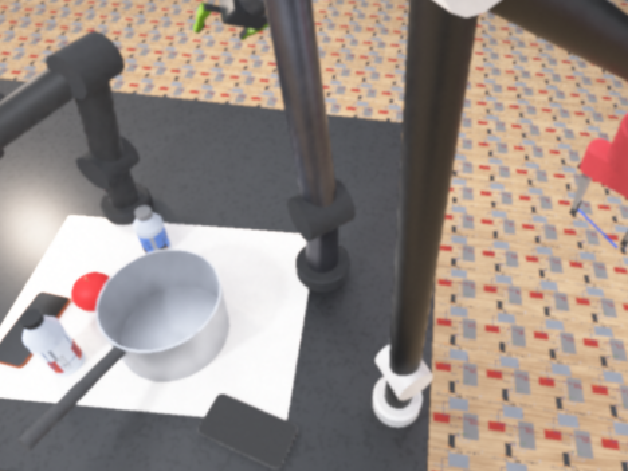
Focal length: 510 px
**Question:** Depth estimate for the pot located at (152,320), please.
**Answer:** around 97.5 cm

**Question:** Which is farther out, point (44,426) or point (51,86)?
**Answer:** point (51,86)

**Question:** What distance is the phone located at (12,337) from the camera at?
**Answer:** around 95.9 cm

